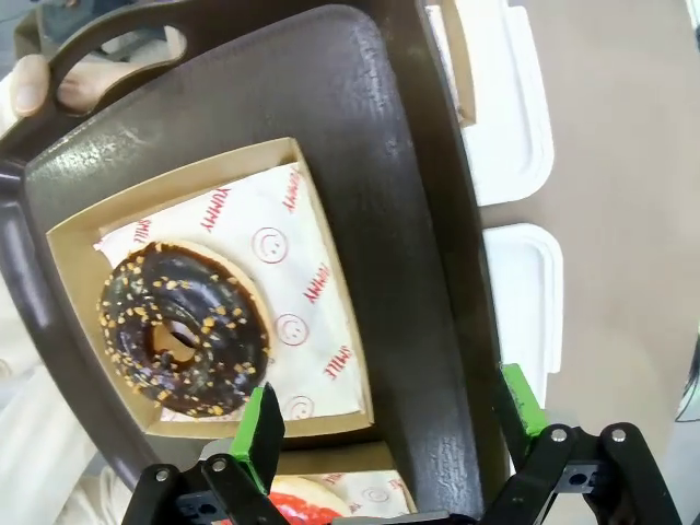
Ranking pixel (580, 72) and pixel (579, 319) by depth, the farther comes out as pixel (579, 319).
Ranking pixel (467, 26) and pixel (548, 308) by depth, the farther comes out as pixel (548, 308).
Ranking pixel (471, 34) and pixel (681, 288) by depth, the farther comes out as pixel (681, 288).
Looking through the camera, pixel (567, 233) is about 37.5 cm away.
